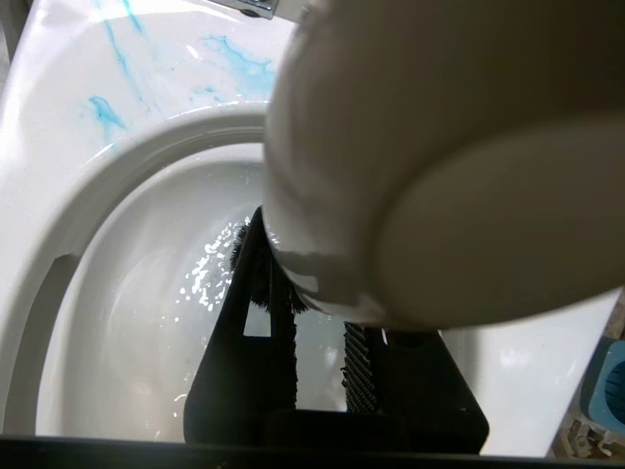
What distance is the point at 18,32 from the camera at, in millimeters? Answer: I'd estimate 369 millimeters.
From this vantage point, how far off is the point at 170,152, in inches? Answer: Maybe 10.9 inches.
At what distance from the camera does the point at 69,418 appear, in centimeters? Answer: Roughly 30.3 centimeters.
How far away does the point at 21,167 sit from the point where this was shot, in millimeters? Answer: It's roughly 233 millimeters from the lens.
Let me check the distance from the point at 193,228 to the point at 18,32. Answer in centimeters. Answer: The distance is about 25.4 centimeters.
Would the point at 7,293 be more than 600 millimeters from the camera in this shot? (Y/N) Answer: N
